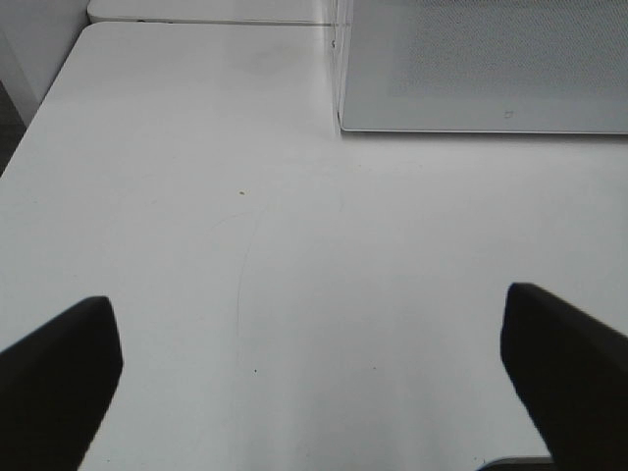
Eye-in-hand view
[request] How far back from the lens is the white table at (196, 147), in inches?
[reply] It's 21.4 in away.
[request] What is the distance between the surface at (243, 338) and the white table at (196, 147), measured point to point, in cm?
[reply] Close to 24.5 cm.
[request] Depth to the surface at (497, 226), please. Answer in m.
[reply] Its depth is about 0.471 m.
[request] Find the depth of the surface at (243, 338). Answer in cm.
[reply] Roughly 38.8 cm.
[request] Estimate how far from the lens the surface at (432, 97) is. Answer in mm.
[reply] It's about 507 mm away.
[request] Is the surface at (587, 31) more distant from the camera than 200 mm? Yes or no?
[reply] yes
